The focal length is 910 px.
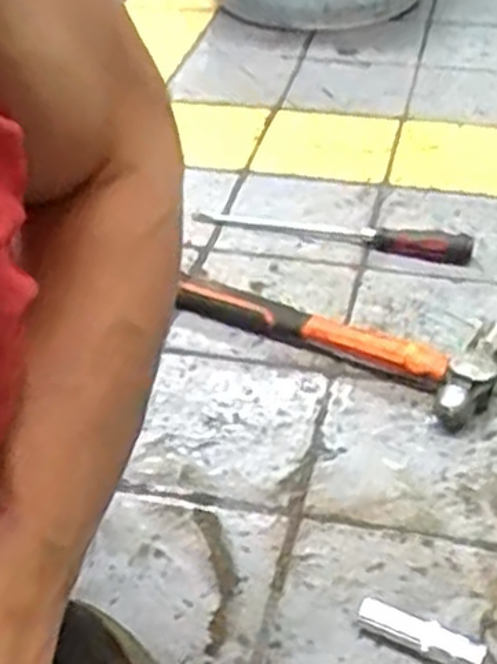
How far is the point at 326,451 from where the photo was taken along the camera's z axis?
0.687 metres

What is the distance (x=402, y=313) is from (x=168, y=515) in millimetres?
300

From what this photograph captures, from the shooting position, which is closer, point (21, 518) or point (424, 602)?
point (21, 518)

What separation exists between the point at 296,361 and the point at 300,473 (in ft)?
0.420

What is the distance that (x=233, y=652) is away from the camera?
1.818 feet

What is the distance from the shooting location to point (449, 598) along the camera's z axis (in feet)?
1.904

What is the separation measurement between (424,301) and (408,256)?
70 millimetres

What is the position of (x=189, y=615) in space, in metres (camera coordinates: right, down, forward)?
(-0.038, 0.183, 0.579)

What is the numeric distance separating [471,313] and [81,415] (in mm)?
518

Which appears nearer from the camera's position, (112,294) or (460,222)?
(112,294)

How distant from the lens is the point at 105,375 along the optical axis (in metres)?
0.367

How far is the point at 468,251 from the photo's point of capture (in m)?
0.868

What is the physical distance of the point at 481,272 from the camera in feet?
2.854

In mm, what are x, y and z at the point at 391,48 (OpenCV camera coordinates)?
(195, -382, 1269)

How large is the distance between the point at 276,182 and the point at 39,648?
2.386 ft

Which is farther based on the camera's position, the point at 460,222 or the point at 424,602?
the point at 460,222

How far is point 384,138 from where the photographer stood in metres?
1.071

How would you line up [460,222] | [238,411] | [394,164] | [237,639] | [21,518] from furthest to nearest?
[394,164]
[460,222]
[238,411]
[237,639]
[21,518]

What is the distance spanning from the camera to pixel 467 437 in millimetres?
687

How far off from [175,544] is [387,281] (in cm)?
34.8

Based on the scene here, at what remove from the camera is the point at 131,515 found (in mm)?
648

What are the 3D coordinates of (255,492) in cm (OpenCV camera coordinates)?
(0.5, 11.7, 65.7)

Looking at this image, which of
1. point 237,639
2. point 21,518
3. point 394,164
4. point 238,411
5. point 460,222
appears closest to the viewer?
point 21,518
